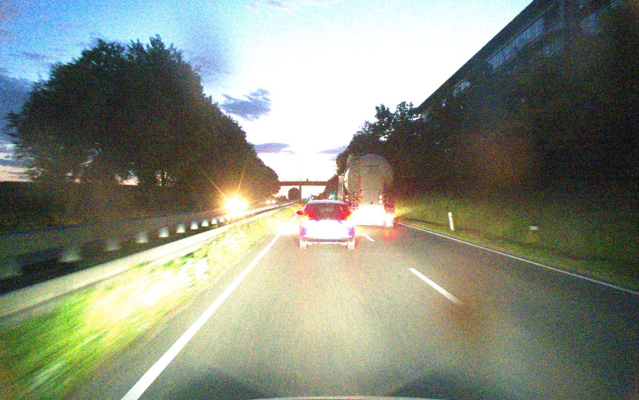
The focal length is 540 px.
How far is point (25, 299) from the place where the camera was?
14.7ft

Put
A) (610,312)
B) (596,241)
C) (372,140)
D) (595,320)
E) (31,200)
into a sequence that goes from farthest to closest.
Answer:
(372,140), (31,200), (596,241), (610,312), (595,320)

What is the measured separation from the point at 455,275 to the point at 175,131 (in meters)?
50.0

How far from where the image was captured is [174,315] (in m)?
7.01

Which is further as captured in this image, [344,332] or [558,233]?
[558,233]

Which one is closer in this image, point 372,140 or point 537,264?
point 537,264

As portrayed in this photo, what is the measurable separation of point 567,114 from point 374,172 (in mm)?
10866

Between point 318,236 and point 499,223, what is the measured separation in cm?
1267

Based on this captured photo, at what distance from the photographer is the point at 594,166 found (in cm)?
3083

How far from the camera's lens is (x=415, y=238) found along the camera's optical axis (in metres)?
21.2

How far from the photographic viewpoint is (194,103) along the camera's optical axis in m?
59.2

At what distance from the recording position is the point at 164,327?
639 centimetres

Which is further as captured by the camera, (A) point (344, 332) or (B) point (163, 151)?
(B) point (163, 151)

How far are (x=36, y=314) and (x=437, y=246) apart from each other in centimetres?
1474

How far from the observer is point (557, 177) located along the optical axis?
120 ft

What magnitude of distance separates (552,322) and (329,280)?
4.27 meters

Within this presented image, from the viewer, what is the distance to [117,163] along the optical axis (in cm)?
4507

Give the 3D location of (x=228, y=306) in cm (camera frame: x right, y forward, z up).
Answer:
(-138, 773, -150)

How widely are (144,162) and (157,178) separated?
1001 cm

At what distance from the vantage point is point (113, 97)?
4028 centimetres

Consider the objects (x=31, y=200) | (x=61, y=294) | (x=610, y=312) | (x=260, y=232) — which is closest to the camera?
(x=61, y=294)

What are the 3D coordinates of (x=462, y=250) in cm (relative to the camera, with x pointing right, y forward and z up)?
(427, 1661, -157)

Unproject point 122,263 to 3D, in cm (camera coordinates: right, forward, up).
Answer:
(-254, 675, -80)
